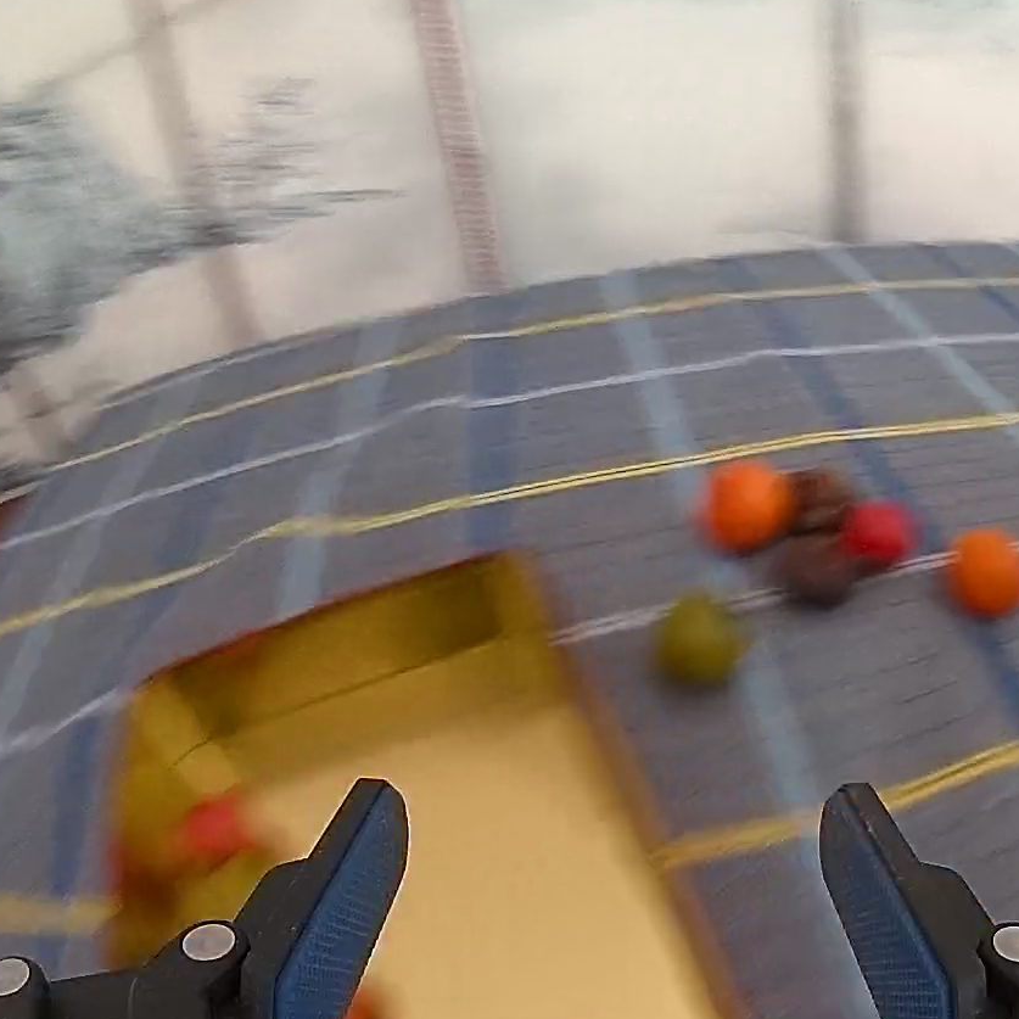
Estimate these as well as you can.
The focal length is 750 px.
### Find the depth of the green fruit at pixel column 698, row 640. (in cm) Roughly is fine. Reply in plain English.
The camera is separated from the green fruit at pixel column 698, row 640 by 27 centimeters.

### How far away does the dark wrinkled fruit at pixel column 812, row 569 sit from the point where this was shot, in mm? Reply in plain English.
The distance between the lens and the dark wrinkled fruit at pixel column 812, row 569 is 303 millimeters.

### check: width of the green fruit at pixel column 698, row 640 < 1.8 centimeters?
no

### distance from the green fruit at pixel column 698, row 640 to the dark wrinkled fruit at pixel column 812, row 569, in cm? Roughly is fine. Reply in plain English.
Straight-line distance, the green fruit at pixel column 698, row 640 to the dark wrinkled fruit at pixel column 812, row 569: 7 centimeters.

